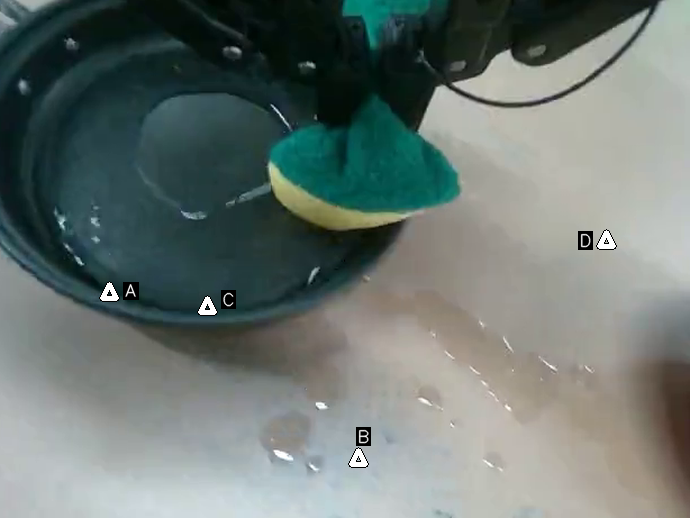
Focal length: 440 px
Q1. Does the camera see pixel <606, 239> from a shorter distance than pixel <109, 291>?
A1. no

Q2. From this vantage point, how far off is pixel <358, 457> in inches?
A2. The depth is 6.2 inches.

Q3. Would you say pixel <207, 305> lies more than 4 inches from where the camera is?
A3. yes

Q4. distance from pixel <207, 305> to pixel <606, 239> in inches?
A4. 8.3 inches or so.

